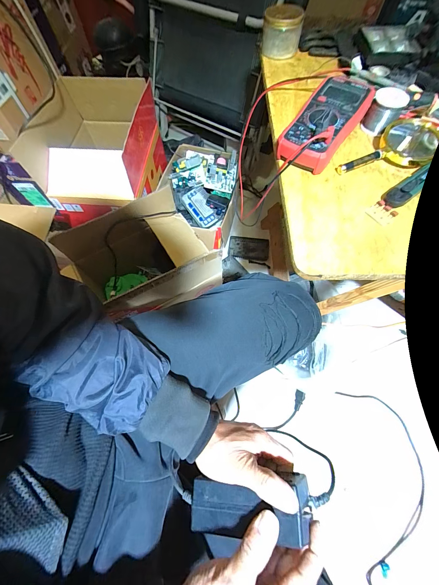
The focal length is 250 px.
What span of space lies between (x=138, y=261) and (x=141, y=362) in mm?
525

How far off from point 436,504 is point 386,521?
0.162 m

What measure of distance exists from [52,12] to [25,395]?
1527mm

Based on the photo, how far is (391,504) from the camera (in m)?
0.651

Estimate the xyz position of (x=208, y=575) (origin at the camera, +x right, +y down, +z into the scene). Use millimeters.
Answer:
(-10, 250, 221)

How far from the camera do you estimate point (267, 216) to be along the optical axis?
1.014 metres

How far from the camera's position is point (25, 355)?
0.265m

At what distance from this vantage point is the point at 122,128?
913mm

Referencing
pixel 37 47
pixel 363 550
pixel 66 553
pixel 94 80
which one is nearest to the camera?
pixel 66 553

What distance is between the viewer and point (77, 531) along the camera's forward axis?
268 mm

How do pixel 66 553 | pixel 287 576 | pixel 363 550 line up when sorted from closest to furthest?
pixel 287 576 → pixel 66 553 → pixel 363 550

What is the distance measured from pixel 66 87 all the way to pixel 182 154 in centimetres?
40.7

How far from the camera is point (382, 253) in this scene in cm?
33.7

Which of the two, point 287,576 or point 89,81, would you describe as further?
point 89,81

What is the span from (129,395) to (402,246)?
400mm

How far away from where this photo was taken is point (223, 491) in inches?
10.97

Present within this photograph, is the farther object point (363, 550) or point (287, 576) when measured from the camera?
point (363, 550)

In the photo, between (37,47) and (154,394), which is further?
(37,47)

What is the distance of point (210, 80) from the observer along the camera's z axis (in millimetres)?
909

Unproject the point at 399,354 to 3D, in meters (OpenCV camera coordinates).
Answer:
(0.601, 0.208, 0.830)

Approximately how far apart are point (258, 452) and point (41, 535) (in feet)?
0.719

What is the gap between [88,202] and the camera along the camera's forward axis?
0.769 m

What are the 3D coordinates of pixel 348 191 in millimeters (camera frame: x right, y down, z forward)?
(204, -160, 394)
